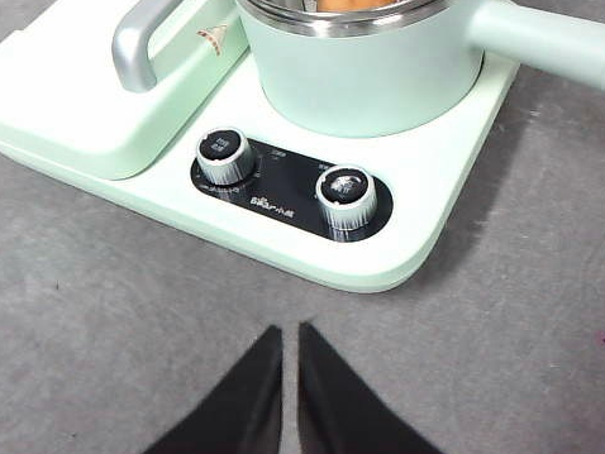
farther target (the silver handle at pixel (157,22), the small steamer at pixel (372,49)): silver handle
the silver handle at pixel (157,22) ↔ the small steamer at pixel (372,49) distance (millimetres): 143
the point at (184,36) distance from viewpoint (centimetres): 38.6
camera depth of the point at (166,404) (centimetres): 33.9
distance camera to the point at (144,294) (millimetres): 384
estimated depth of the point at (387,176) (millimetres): 340
